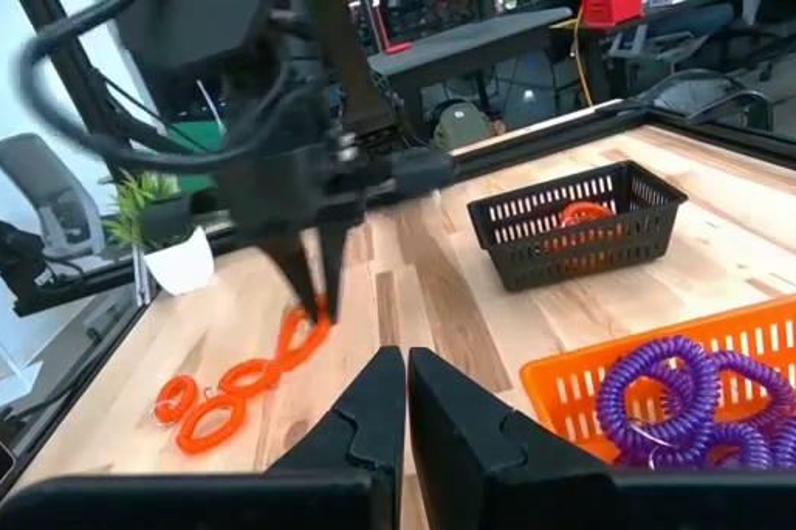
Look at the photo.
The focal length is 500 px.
To be at the orange basket located at (790, 332), must the orange-red coiled keychain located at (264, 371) go farther from the camera or closer to it? Closer
How should the orange basket located at (790, 332) be displaced, using the camera's left/right, up/down and forward/back directions, so that it sits where the black basket located at (542, 253) is? Give it in m. Left: 0.066 m, up: 0.047 m, forward: 0.160 m
Is the black basket located at (542, 253) narrow enough to fit in the gripper, which opens to 0.2 m? Return a boolean. True
can you tell me if the black basket located at (542, 253) is down or up from the orange-red coiled keychain in the picture? Up
Would a person carrying the orange-red coiled keychain over to the black basket located at (542, 253) have to move it toward the right or the left side of the photo? Right
